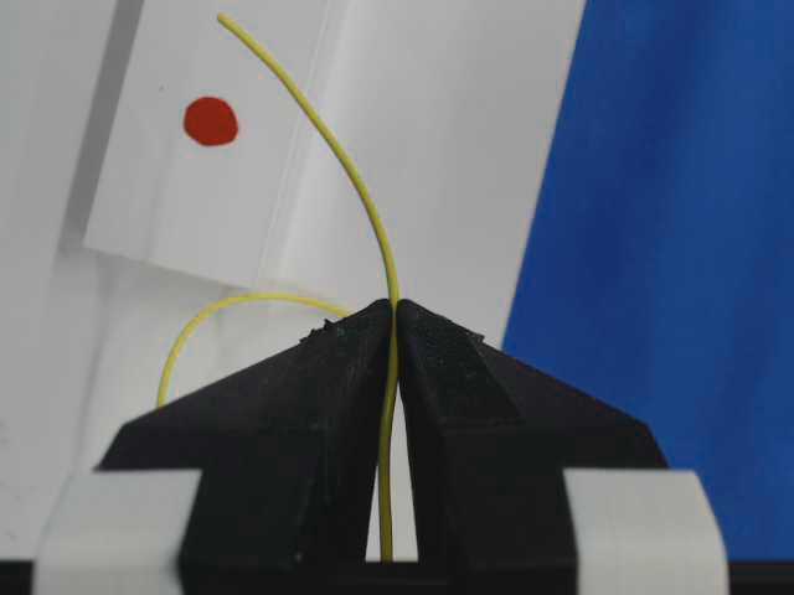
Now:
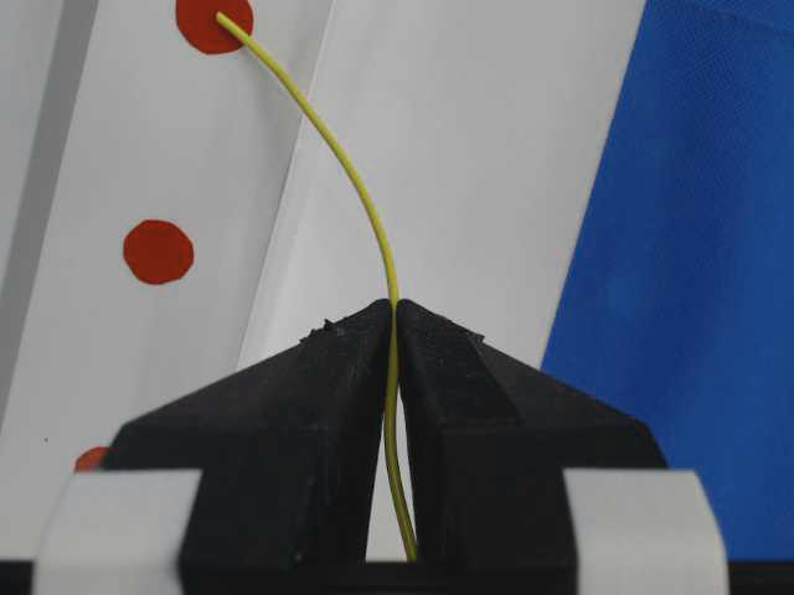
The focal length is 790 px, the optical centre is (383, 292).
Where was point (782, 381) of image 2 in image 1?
[768, 96]
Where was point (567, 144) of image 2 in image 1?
out of view
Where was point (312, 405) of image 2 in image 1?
on the gripper
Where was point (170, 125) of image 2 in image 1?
out of view
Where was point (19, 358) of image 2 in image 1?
[142, 19]
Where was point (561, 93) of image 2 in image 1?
out of view
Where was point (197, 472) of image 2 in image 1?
on the gripper
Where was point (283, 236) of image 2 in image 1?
out of view
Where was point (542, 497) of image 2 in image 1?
on the gripper
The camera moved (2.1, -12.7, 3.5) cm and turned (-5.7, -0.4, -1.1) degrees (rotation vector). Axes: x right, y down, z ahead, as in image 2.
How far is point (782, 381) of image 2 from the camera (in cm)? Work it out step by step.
Same point in image 1: (768, 96)
Lens distortion: small
Corrected for the turn = (768, 96) rotated by (5.7, 0.4, 1.1) degrees = (791, 17)
Parallax in y = 17 - 381 = -364 px
Pixels from centre = 17 - 292 = -275 px
Depth = (focal length * move down - pixels from centre * move ahead) / parallax = (790 * (-12.7) - (-275) * 3.5) / (-364) = (-10033 - (-962.5)) / (-364) = -9070.5 / (-364) = 24.9 cm
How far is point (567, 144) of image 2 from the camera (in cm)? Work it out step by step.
Same point in image 1: out of view, so can't triangulate
Depth ≈ 22.2 cm
